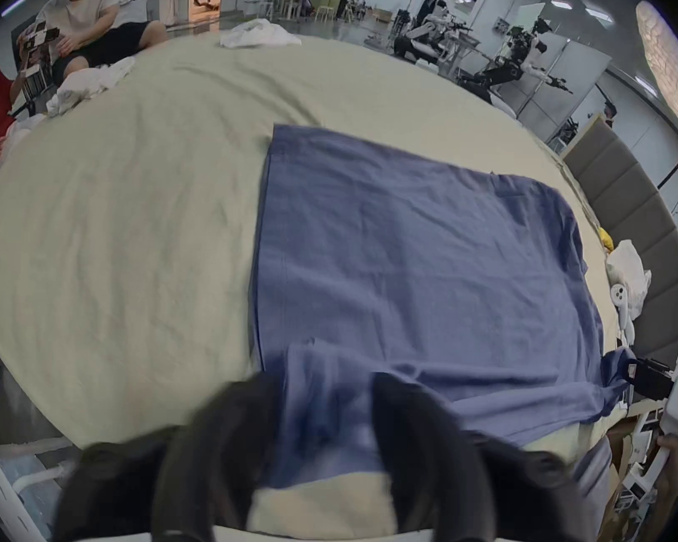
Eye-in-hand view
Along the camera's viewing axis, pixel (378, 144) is 27.4 cm out.
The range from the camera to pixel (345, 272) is 18.3 cm.
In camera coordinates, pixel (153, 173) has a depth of 18.3 cm.
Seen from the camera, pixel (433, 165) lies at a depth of 28.8 cm.
